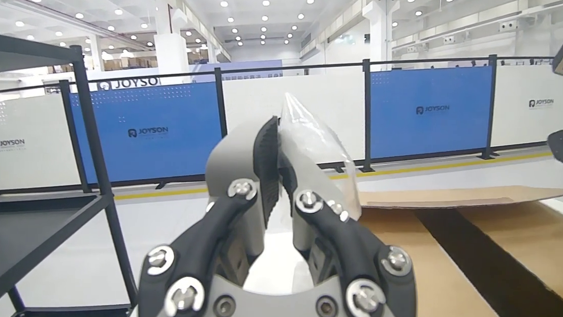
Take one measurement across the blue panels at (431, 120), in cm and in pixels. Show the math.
Physical size ≈ 91.2 cm
Edge pixels: (428, 68), (433, 154)
Size in pixels = sqrt((433 - 428)^2 + (154 - 68)^2) = 86 px
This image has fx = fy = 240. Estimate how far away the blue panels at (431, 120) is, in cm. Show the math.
Depth = focal length * physical size / size in pixels = 240 * 91.2 / 86 = 254.5 cm
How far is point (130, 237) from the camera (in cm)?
163.6
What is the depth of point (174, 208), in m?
2.026
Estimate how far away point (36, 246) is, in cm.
37.9
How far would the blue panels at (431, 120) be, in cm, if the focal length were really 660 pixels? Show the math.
Depth = focal length * physical size / size in pixels = 660 * 91.2 / 86 = 699.9 cm
